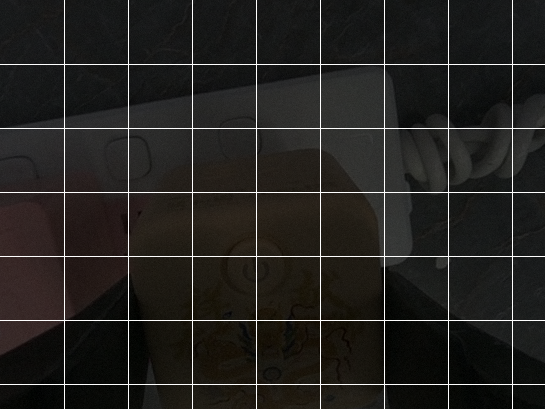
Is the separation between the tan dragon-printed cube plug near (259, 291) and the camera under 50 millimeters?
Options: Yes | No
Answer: No
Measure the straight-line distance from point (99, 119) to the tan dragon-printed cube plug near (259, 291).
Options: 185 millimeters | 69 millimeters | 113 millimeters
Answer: 113 millimeters
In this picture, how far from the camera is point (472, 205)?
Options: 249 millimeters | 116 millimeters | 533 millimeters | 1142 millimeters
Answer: 249 millimeters
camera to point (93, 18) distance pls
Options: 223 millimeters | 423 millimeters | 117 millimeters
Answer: 223 millimeters
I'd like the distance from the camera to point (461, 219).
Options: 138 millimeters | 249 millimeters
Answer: 249 millimeters
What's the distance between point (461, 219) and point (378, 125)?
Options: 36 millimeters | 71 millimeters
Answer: 71 millimeters
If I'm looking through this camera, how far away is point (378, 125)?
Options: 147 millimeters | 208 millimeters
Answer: 208 millimeters
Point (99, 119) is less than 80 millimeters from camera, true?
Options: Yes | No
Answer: No
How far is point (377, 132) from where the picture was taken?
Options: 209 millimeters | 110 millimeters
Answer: 209 millimeters
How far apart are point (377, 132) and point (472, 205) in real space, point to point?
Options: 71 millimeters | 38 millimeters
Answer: 71 millimeters
